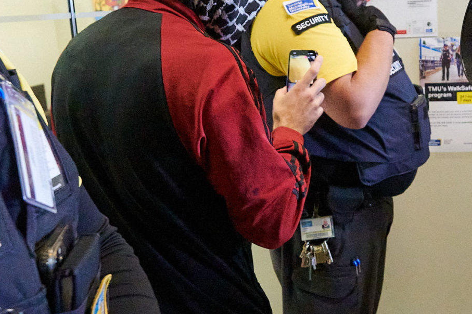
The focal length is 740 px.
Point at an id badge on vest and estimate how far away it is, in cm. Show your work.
Pixel: (32, 152)
Edge pixels: (12, 84), (50, 212)
Size in the image = √((50 − 12)² + (212 − 84)²) = 134 px
Real size ≈ 12.4 cm
Depth = focal length × real size ÷ size in the image = 740 × 12.4 ÷ 134 = 68.5 cm
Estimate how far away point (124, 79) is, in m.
1.026
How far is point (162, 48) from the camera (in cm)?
102.5
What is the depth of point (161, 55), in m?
1.020
